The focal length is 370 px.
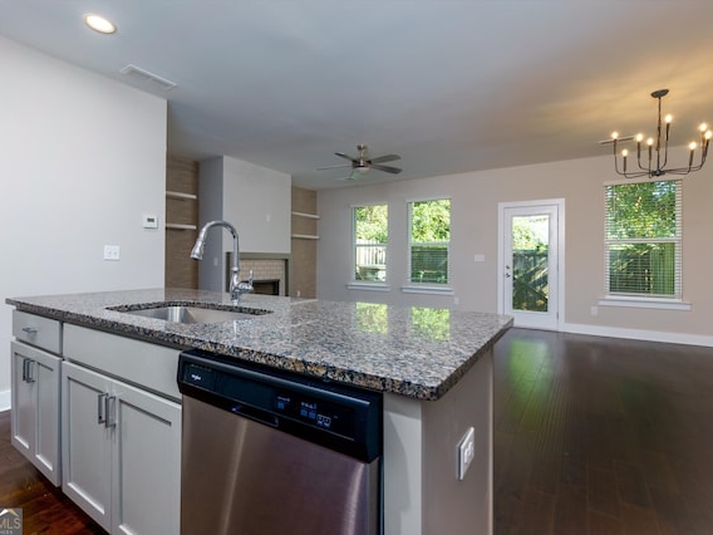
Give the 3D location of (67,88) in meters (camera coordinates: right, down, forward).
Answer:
(-2.26, -1.39, 2.83)

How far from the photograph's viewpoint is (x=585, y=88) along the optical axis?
3.25m

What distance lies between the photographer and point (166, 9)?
2.21m

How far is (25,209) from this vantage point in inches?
103

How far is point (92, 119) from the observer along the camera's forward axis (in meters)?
2.97

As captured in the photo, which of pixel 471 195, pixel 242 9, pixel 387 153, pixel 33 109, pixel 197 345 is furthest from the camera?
pixel 471 195

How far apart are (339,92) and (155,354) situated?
2.93m

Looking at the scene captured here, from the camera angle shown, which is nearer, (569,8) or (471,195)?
(569,8)

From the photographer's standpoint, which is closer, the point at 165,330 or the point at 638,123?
the point at 165,330

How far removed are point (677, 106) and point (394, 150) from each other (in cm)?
289

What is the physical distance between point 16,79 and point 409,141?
3.75 meters

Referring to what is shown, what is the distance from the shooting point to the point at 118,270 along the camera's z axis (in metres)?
3.16

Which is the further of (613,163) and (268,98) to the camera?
(613,163)

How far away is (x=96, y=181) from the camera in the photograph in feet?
9.83

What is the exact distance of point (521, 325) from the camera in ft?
19.7

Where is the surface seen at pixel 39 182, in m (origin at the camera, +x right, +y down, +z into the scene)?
(-2.36, -0.63, 2.69)

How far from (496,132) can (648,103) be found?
1.36 meters

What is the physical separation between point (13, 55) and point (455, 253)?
19.2 feet

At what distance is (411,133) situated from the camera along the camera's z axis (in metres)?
4.42

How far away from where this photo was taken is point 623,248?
5.33 metres

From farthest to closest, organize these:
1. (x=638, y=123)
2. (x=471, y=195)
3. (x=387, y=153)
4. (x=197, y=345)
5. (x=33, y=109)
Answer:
(x=471, y=195), (x=387, y=153), (x=638, y=123), (x=33, y=109), (x=197, y=345)

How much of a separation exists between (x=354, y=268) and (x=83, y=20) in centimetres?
580

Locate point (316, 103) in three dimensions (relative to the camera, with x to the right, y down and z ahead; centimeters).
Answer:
(-39, -158, 359)
